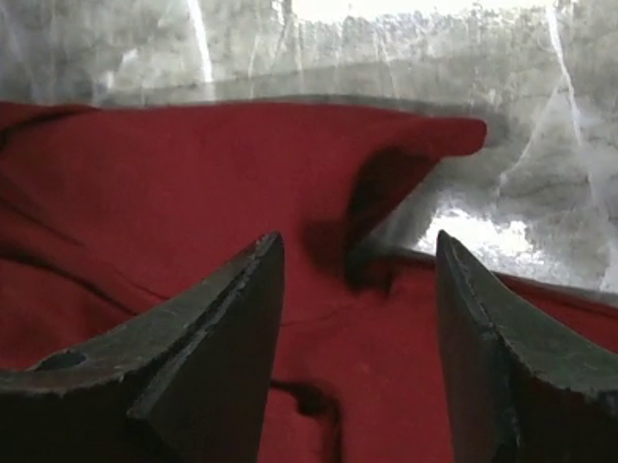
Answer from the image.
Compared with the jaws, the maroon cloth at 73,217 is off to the left.
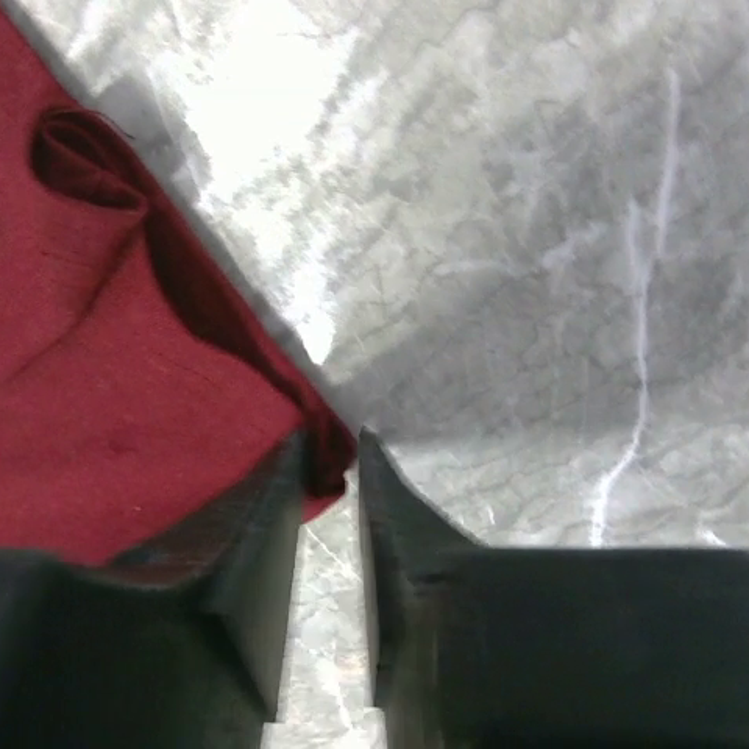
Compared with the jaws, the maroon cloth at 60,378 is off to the left.
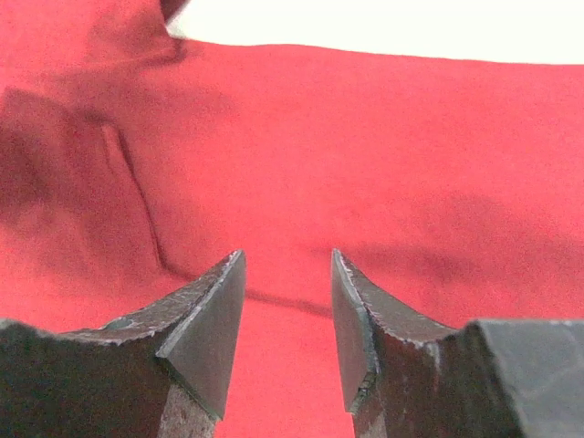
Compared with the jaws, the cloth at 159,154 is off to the left.
